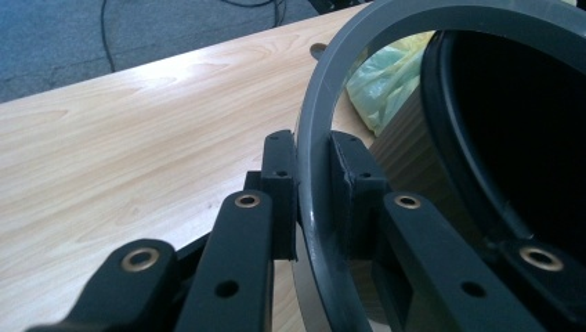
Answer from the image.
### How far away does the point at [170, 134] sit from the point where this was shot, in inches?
16 in.

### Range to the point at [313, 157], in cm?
10 cm.

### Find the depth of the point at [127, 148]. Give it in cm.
38 cm.

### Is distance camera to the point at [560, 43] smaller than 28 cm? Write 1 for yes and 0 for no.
1

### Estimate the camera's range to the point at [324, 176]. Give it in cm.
10 cm.

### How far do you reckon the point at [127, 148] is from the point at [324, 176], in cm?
36 cm.

